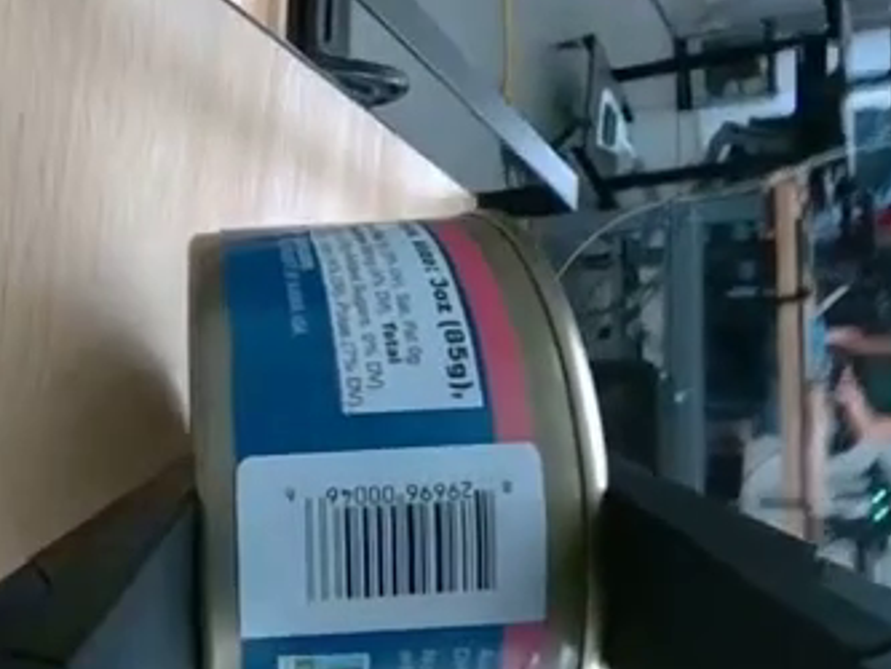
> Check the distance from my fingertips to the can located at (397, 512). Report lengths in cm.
The gap is 2.0 centimeters.
